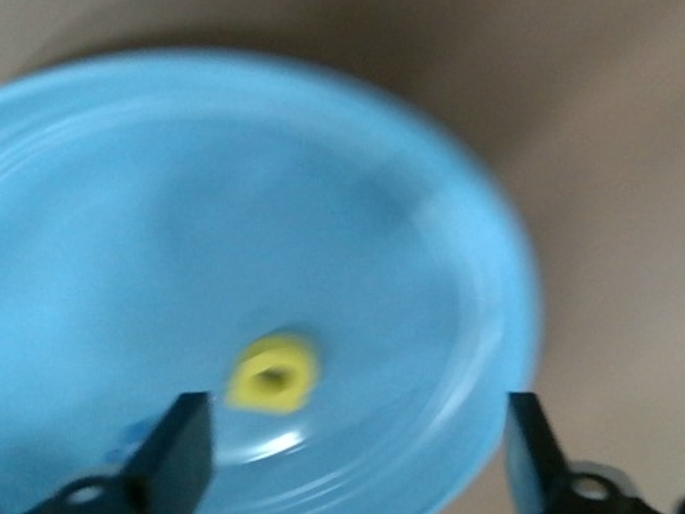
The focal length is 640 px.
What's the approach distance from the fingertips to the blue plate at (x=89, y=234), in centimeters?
1.5 cm
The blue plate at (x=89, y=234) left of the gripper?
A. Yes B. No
A
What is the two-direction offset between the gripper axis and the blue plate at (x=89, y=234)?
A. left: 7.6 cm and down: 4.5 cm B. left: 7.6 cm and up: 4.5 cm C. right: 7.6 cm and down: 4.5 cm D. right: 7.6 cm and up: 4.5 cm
B
